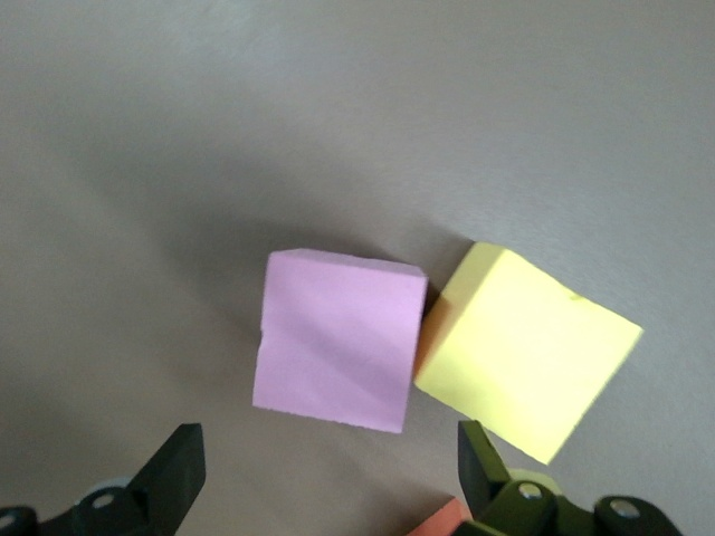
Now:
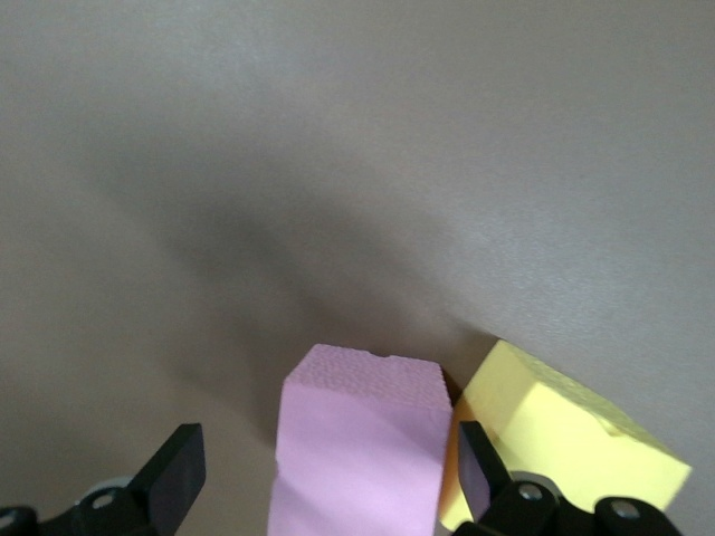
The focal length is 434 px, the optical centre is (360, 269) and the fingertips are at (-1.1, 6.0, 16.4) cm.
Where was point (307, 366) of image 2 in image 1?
[291, 252]
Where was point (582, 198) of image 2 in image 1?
[554, 109]
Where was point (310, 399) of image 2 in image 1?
[293, 267]
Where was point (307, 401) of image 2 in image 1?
[291, 269]
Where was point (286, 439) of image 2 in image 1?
[271, 302]
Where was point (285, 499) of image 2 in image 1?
[268, 358]
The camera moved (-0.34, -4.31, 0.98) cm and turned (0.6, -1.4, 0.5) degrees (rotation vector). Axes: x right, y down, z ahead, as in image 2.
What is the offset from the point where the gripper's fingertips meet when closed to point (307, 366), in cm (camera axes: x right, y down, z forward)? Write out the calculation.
Same point in image 1: (291, 252)
Lens distortion: small
Without the rotation = (291, 252) rotated by (-0.6, 1.4, -0.5) degrees = (302, 257)
Parallax in y = 257 − 366 = -109 px
Pixels from centre = 257 − 269 = -12 px
Depth = (focal length × move down − pixels from centre × move ahead) ÷ parallax = (434 × (-4.31) − (-12) × 0.98) ÷ (-109) = (-1870.54 − (-11.76)) ÷ (-109) = -1858.78 ÷ (-109) = 17.1 cm
Right of the camera = (x − centre x) × depth ÷ focal length = (307 − 360) × 17.1 ÷ 434 = -2.1 cm
Down from the camera = (y − centre y) × depth ÷ focal length = (366 − 269) × 17.1 ÷ 434 = 3.8 cm
Offset = (right, down, depth) − fingertips = (-2.1, 3.8, 17.1) − (-1.1, 6.0, 16.4) = (-1.0, -2.2, 0.7) cm
Between the fingers? no
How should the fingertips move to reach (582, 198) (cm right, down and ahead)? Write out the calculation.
Same point in image 1: (554, 109)
Lens distortion: small
Without the rotation = (554, 109) rotated by (-0.6, 1.4, -0.5) degrees = (565, 111)
Parallax in y = 111 − 198 = -87 px
Pixels from centre = 111 − 269 = -158 px
Depth = (focal length × move down − pixels from centre × move ahead) ÷ parallax = (434 × (-4.31) − (-158) × 0.98) ÷ (-87) = (-1870.54 − (-154.84)) ÷ (-87) = -1715.7 ÷ (-87) = 19.7 cm
Right of the camera ≈ 10.2 cm
Down from the camera ≈ -3.3 cm
Offset = (right, down, depth) − fingertips = (10.2, -3.3, 19.7) − (-1.1, 6.0, 16.4) = (11.3, -9.3, 3.3) cm
Between the fingers? no
